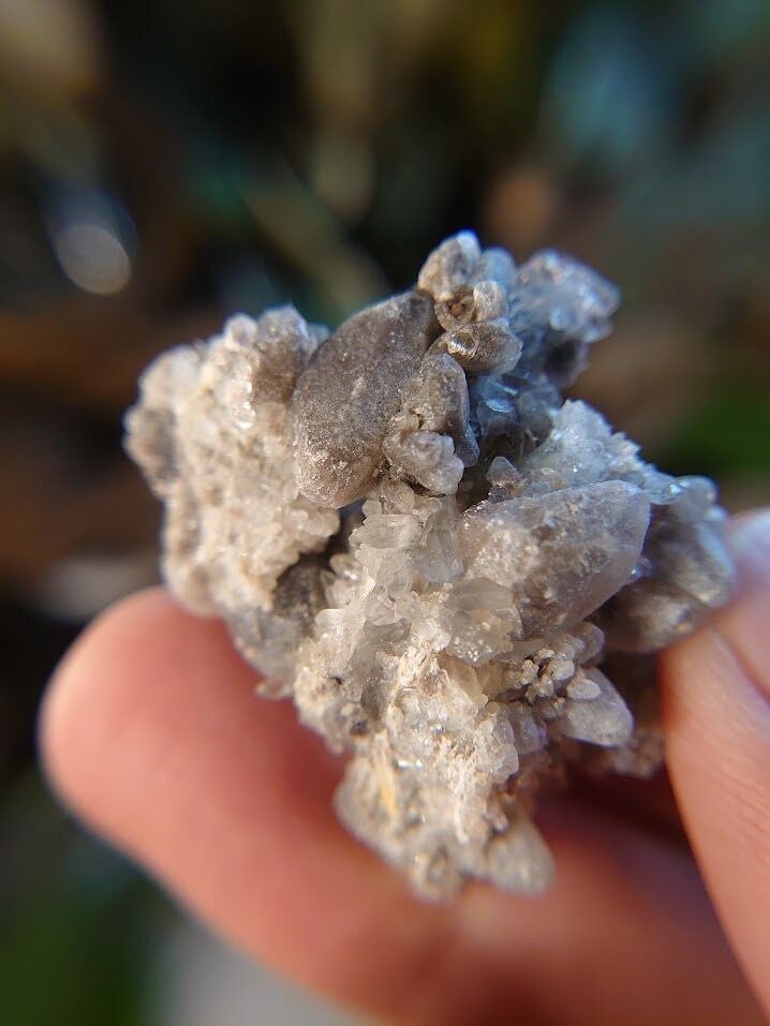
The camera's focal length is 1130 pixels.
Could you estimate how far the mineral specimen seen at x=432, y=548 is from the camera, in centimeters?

6.7cm

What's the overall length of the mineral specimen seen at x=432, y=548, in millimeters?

39mm

